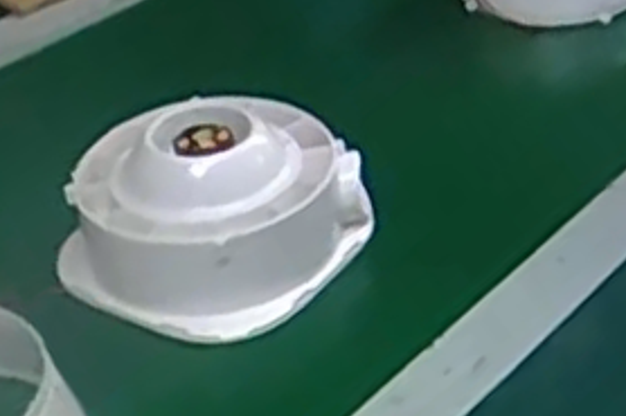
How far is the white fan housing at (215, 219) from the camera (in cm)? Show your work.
Opposite edges: (69, 207), (373, 209)
True size ≈ 15.3 cm
Size in the image = √((373 - 69)² + (209 - 207)²) = 304 px
Focal length ≈ 1300 px
Depth = focal length × true size / size in the image = 1300 × 15.3 / 304 = 65.4 cm
